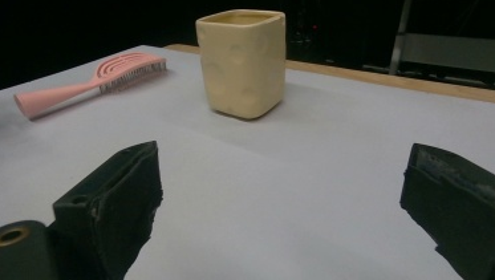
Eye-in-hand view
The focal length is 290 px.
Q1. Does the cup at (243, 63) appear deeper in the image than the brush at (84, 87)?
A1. no

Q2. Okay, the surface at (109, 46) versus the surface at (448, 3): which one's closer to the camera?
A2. the surface at (109, 46)

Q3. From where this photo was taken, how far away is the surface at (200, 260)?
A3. 7.7 in

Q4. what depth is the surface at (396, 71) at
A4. 61.2 in

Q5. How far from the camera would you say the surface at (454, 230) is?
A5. 2.9 in

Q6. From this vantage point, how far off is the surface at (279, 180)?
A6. 10.2 in

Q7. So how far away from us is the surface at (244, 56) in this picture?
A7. 11.8 in

